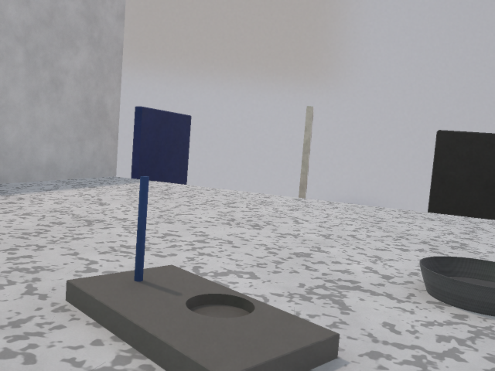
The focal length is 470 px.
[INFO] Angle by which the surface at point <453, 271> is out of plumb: 20 deg
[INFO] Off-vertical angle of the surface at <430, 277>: 18 deg
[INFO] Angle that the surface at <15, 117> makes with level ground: 90 deg
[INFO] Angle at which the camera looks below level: 5 deg
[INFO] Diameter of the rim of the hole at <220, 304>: 40 millimeters
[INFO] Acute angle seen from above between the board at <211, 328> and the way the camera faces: 44 deg
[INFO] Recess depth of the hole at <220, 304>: 7 millimeters
